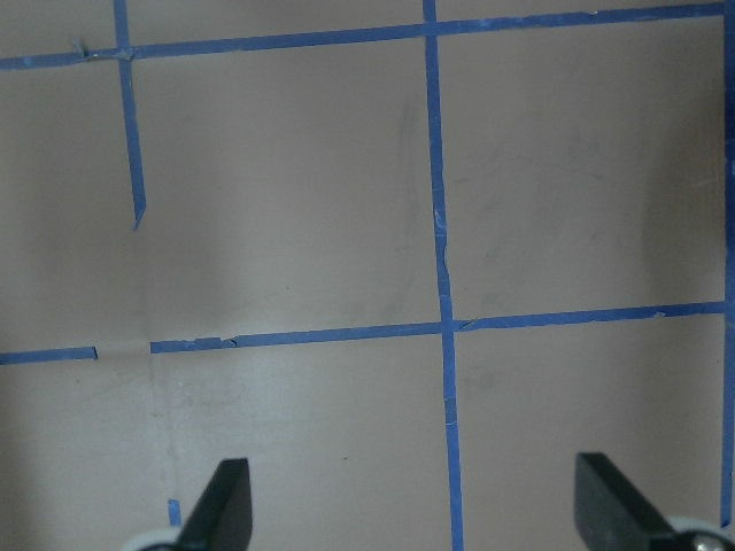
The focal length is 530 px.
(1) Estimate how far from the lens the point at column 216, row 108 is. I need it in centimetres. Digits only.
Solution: 42.4
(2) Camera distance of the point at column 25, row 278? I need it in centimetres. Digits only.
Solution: 44.1
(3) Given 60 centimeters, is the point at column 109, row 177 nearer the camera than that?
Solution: Yes.
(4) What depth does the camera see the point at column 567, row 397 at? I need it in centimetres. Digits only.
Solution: 45.2
